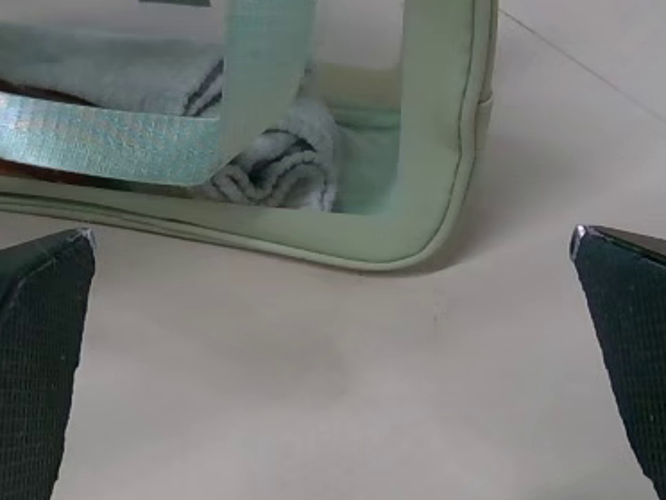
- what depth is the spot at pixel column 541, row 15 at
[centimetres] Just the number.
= 36.7
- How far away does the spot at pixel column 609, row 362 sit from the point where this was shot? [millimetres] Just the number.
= 97
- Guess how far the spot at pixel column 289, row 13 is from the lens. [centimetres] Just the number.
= 19.4
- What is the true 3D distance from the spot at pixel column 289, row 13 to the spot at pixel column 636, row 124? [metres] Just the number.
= 0.188
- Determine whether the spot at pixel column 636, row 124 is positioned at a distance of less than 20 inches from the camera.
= Yep
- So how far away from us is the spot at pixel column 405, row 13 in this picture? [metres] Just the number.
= 0.201
